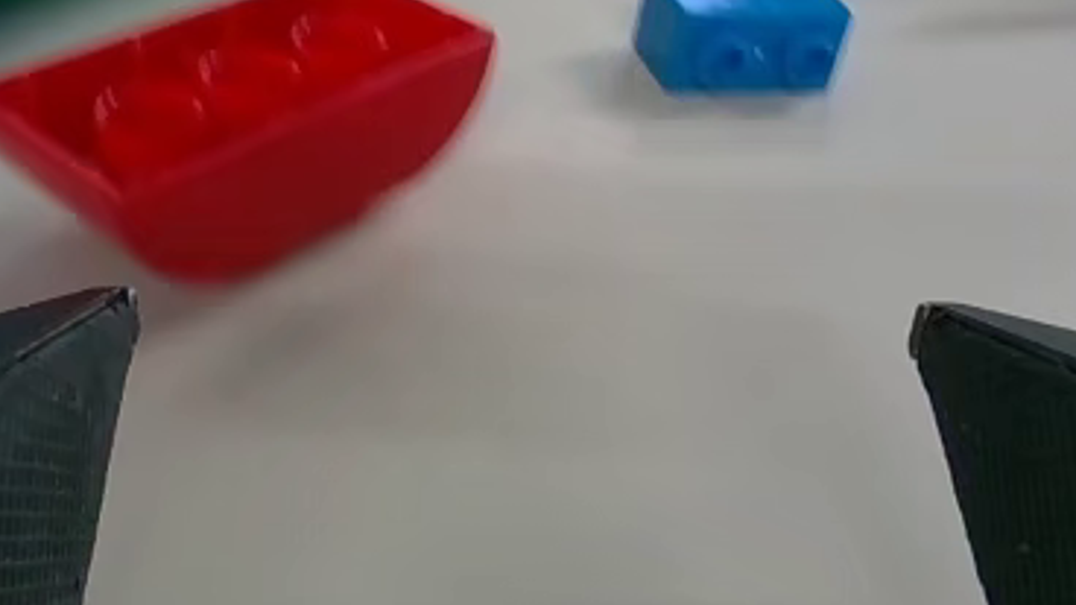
- width check, the red brick vs 0.08 meters: is it wider
[1] Yes
[2] No
- 2
- How long is the red brick, measured along its longest visible side?
[1] 0.267 meters
[2] 0.129 meters
[3] 0.062 meters
- 3
- From the camera, how far is the red brick?
[1] 0.149 meters
[2] 0.569 meters
[3] 0.364 meters
[4] 0.233 meters
- 1
